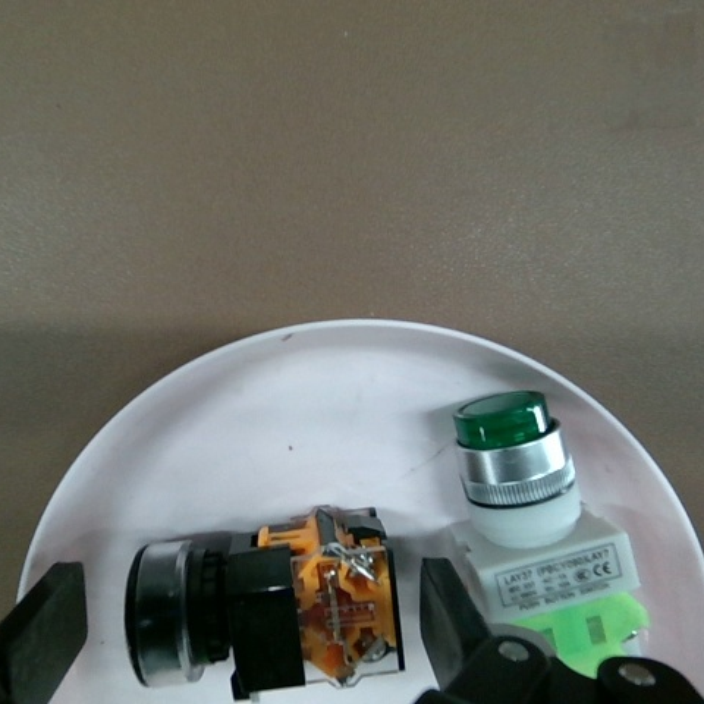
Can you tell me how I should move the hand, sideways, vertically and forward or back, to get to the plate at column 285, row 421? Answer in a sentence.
For the tool tip to get to the plate, move it 0.3 in right, 1.8 in up and 0.1 in back.

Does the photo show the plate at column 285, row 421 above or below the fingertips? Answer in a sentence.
In the photo, the plate at column 285, row 421 is above the fingertips.

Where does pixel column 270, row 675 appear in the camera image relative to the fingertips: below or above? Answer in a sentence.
In the camera image, pixel column 270, row 675 is below the fingertips.

